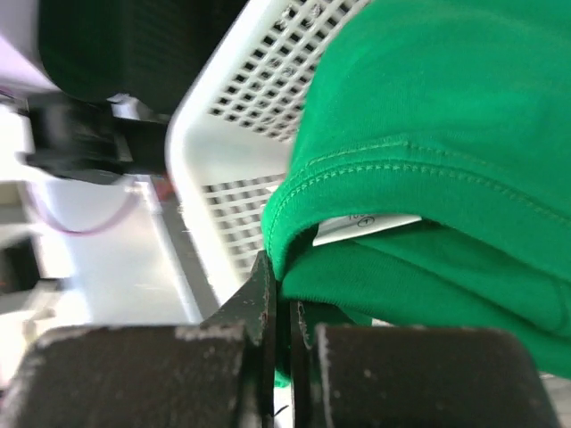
Q1. what is distance of the green garment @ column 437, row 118 to the camera
A1. 11.8 cm.

Q2. what is distance of the white basket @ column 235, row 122 to the camera
A2. 26.5 cm.

Q3. how far is the white basket off the gripper centerline, left or right?
A3. 3.9 cm to the left.

